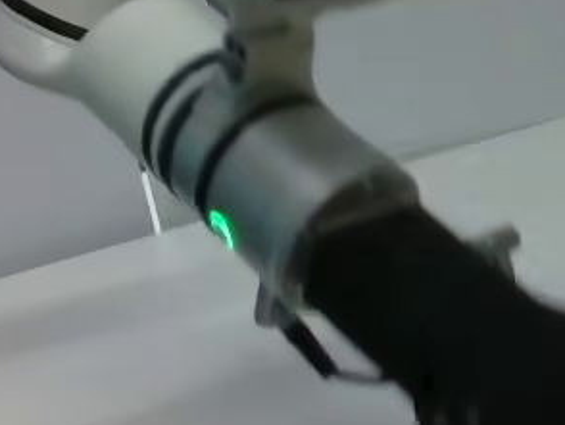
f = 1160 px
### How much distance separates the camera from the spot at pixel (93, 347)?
Along the camera's viewing axis, the spot at pixel (93, 347) is 67.9 cm out.

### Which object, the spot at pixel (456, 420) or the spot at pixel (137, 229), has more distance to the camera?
Between the spot at pixel (456, 420) and the spot at pixel (137, 229), the more distant from the lens is the spot at pixel (137, 229).

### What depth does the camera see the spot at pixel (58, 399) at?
From the viewpoint of this photo, the spot at pixel (58, 399) is 62.3 cm away.

